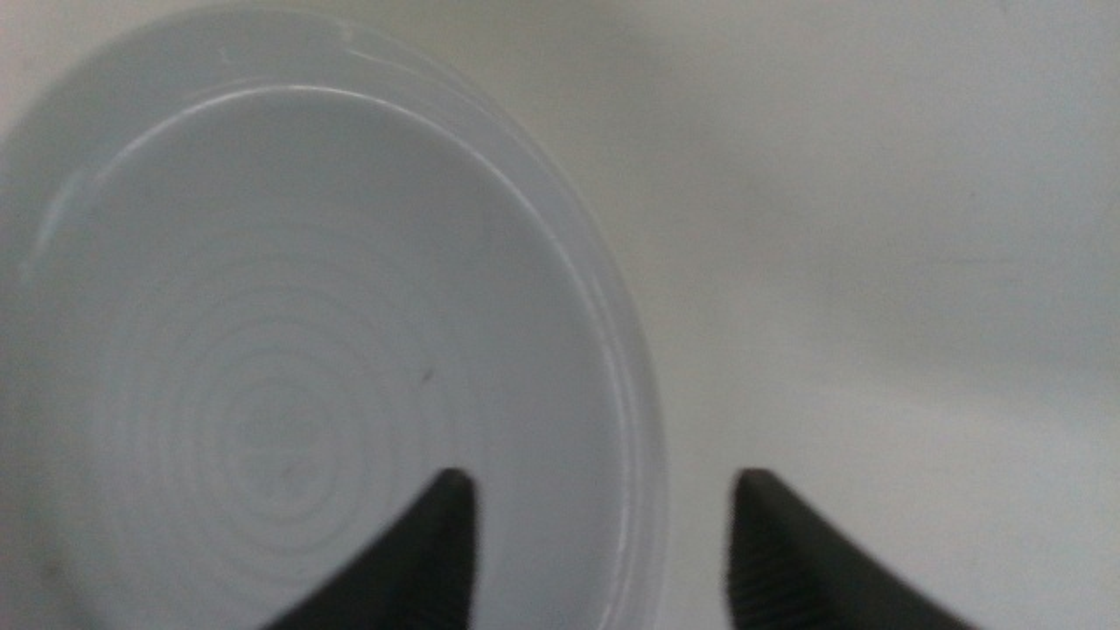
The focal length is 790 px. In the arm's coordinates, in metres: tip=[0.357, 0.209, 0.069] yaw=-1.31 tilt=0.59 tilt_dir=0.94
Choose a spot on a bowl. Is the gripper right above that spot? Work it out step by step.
Bowl: at (280, 385)
Spot straight below the gripper: (692, 485)
Offset right in the picture ≈ -0.094 m
Offset up in the picture ≈ 0.021 m
Picture right, in the arm's axes = (cos(yaw), sin(yaw)) = (cos(-1.31), sin(-1.31)) = (0.258, -0.966)
Picture up, in the arm's axes = (-sin(yaw), cos(yaw)) = (0.966, 0.258)
Move = offset right × picture right + offset up × picture up = -0.094 × (0.258, -0.966) + 0.021 × (0.966, 0.258) = (-0.004, 0.096) m
Target = tip + move = (0.357, 0.209) + (-0.004, 0.096) = (0.353, 0.305) m
Length of the move = √((-0.004)² + 0.096²) = 0.096 m
Lined up (within 0.02 m)? 0.096 ≥ 0.02, so no
